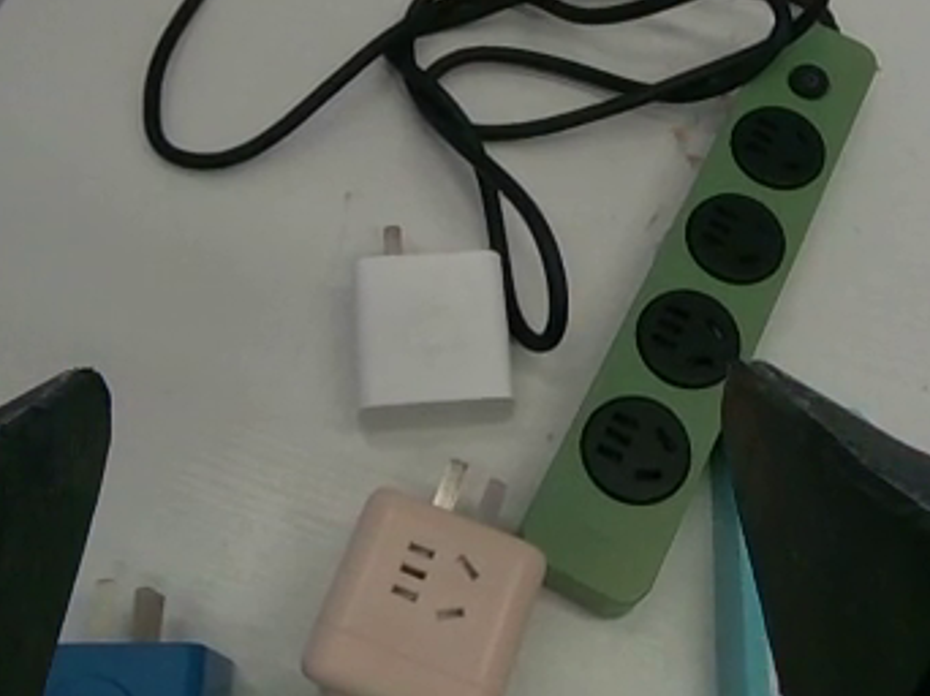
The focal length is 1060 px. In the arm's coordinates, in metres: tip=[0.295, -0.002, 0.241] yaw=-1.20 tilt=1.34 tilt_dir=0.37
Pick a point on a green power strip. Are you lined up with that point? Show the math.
Green power strip: pixel (618, 485)
Going straight down, the gripper lands at: (420, 588)
Gap right in the picture ≈ 0.064 m
Gap up in the picture ≈ 0.036 m
Picture right, in the arm's axes = (cos(yaw), sin(yaw)) = (cos(-1.20), sin(-1.20)) = (0.362, -0.932)
Picture up, in the arm's axes = (-sin(yaw), cos(yaw)) = (0.932, 0.362)
Move = gap right × picture right + gap up × picture up = 0.064 × (0.362, -0.932) + 0.036 × (0.932, 0.362) = (0.057, -0.047) m
New position = tip + move = (0.295, -0.002) + (0.057, -0.047) = (0.352, -0.049) m
Distance to move = √(0.057² + (-0.047)²) = 0.074 m
Lined up (within 0.02 m)? 0.074 ≥ 0.02, so no
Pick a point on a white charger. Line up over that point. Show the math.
White charger: pixel (433, 311)
Going straight down, the gripper lands at: (420, 588)
Gap right in the picture ≈ 0.002 m
Gap up in the picture ≈ 0.096 m
Picture right, in the arm's axes = (cos(yaw), sin(yaw)) = (cos(-1.20), sin(-1.20)) = (0.362, -0.932)
Picture up, in the arm's axes = (-sin(yaw), cos(yaw)) = (0.932, 0.362)
Move = gap right × picture right + gap up × picture up = 0.002 × (0.362, -0.932) + 0.096 × (0.932, 0.362) = (0.090, 0.033) m
New position = tip + move = (0.295, -0.002) + (0.090, 0.033) = (0.385, 0.031) m
Distance to move = √(0.090² + 0.033²) = 0.096 m
Lined up already (within 0.02 m)? 0.096 ≥ 0.02, so no
